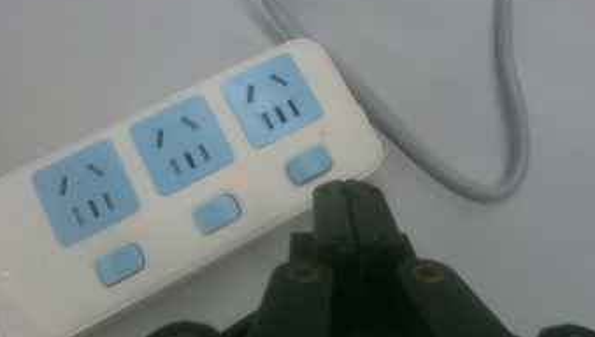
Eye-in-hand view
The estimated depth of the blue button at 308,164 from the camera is 15.8cm.
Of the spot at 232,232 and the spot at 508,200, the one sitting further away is the spot at 508,200.
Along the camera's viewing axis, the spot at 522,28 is 21.0cm out.
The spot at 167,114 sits 16.3cm from the camera.
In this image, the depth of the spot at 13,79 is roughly 19.6cm.
